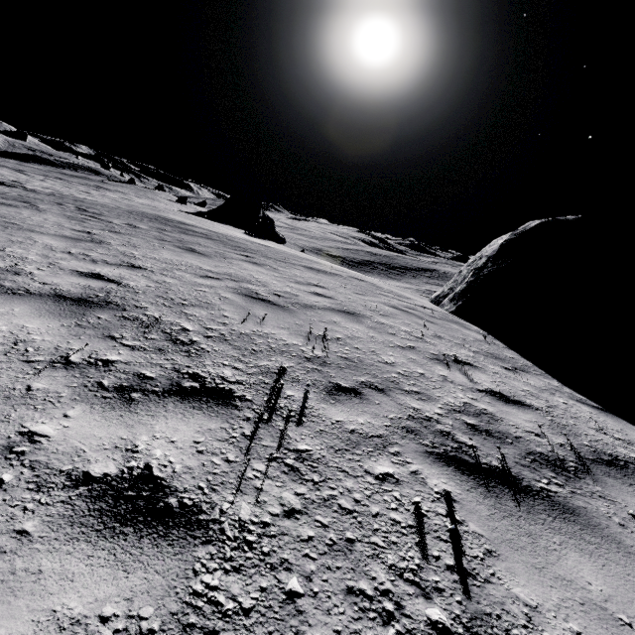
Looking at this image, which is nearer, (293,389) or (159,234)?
(293,389)

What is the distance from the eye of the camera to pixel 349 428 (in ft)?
8.45

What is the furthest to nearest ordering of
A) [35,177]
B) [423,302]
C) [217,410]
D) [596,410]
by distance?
[35,177] > [423,302] > [596,410] > [217,410]

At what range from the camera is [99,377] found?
2.35 metres

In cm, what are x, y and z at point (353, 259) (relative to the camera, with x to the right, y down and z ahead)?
(784, -1257, 6875)

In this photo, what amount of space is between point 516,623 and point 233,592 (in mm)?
1257

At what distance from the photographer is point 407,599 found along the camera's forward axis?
1388 mm

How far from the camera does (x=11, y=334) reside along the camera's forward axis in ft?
8.50

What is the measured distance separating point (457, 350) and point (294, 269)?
5.70 m

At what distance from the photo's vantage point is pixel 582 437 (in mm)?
3562

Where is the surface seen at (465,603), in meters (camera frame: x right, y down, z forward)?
(0.67, 1.30, 1.44)

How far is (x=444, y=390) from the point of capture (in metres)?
3.82

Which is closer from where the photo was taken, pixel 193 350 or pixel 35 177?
pixel 193 350

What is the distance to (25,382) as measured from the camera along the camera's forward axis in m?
2.09

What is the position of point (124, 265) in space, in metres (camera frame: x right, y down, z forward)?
(-3.36, -0.91, 5.52)

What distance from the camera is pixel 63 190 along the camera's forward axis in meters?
18.8

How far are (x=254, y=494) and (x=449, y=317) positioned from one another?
8.51 metres

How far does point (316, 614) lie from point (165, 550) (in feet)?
2.18

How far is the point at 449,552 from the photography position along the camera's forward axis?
168 centimetres

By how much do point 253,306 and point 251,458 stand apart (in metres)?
3.32

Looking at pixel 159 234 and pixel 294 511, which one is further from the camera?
pixel 159 234

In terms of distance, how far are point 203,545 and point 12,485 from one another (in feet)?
2.95

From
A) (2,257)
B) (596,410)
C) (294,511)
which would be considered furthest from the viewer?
(596,410)
